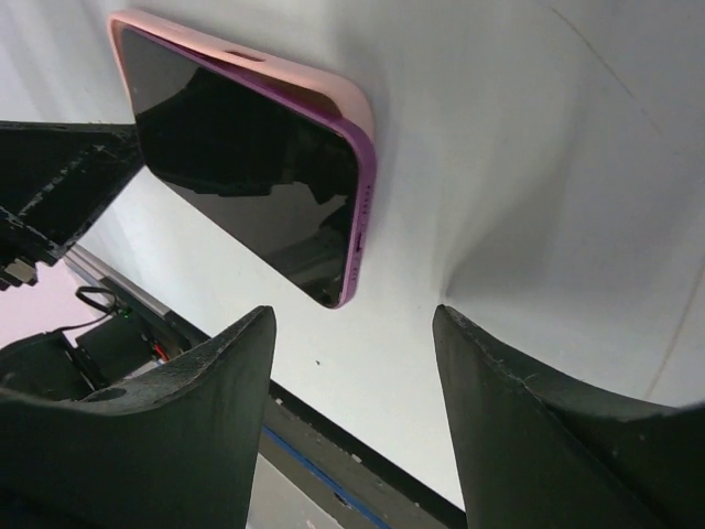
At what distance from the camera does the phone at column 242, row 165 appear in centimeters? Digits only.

17.4

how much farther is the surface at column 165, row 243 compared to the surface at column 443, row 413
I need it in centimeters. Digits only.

14.0

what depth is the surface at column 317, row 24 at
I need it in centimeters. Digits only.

13.6

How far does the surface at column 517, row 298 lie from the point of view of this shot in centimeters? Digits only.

13.4

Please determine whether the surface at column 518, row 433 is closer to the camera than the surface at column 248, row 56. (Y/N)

Y

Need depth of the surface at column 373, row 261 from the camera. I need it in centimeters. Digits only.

17.3

